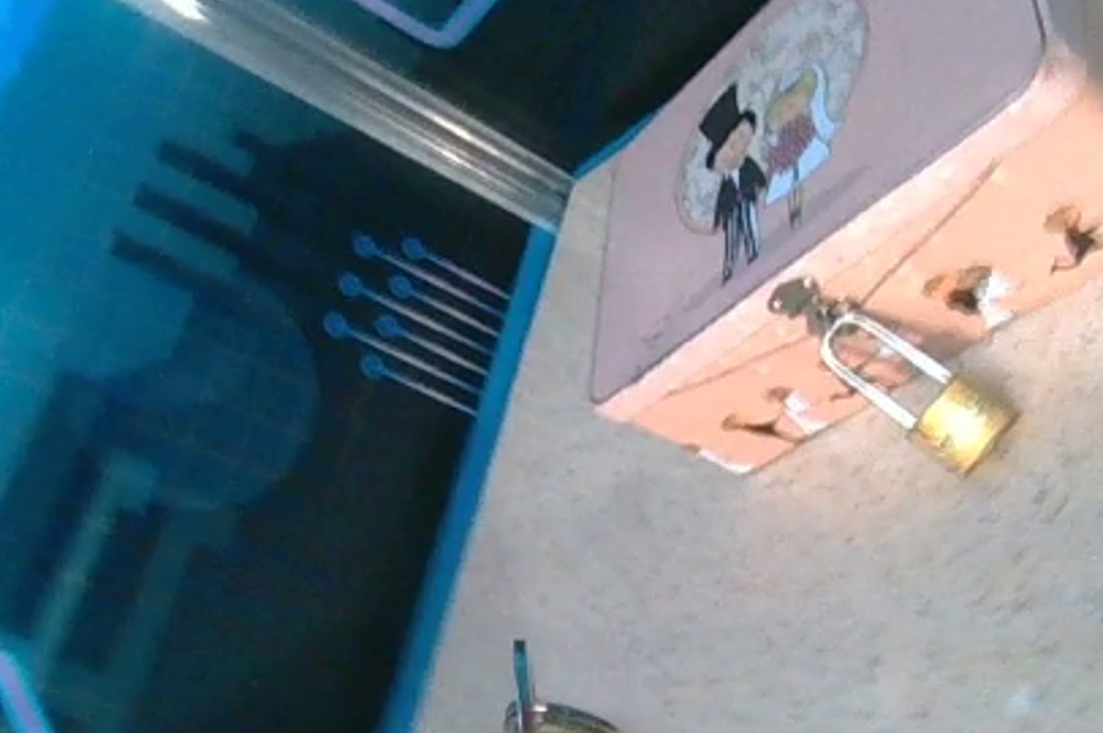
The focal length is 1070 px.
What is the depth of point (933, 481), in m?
0.406
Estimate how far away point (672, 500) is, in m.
0.556
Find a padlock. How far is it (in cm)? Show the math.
Position in the image: (965, 419)
Edge pixels: (824, 332), (992, 444)
Apparent size = sqrt((992 - 824)**2 + (444 - 332)**2) = 202 px
Real size ~ 7.3 cm
Distance from the camera = focal length * real size / apparent size = 1070 * 7.3 / 202 = 38.7 cm
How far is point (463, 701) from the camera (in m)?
0.664
